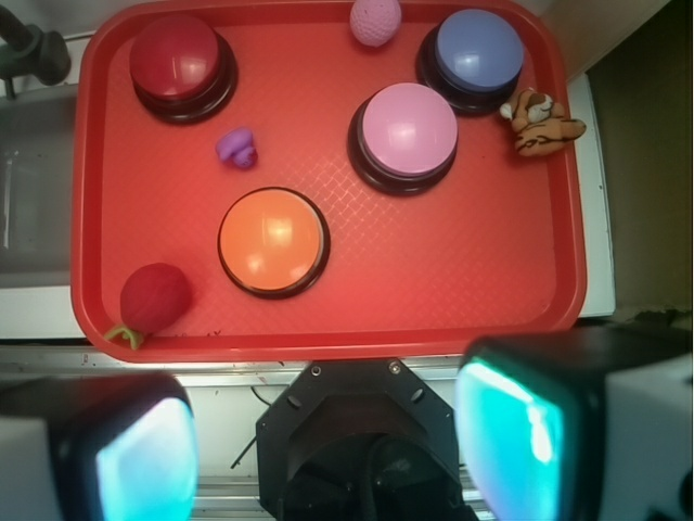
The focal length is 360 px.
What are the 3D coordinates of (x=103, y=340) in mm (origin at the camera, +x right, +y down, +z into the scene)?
(-175, 58, 268)

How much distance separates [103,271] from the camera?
28.3 cm

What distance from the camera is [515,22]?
0.29m

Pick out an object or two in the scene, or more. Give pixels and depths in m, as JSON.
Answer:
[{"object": "tray", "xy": [454, 270], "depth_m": 0.287}]

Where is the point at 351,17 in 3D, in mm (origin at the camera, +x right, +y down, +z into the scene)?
(18, -198, 276)

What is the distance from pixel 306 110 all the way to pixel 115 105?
163mm

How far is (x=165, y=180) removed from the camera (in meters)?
0.29

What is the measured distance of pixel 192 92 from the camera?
0.27 metres

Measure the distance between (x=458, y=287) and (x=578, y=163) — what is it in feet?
0.51

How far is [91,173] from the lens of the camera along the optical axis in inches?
10.97

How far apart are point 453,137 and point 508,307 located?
0.14 m

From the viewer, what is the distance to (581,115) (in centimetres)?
30.1

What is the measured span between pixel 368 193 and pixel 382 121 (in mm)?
57

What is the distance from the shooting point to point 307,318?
0.28m

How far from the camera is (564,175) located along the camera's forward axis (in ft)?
0.92
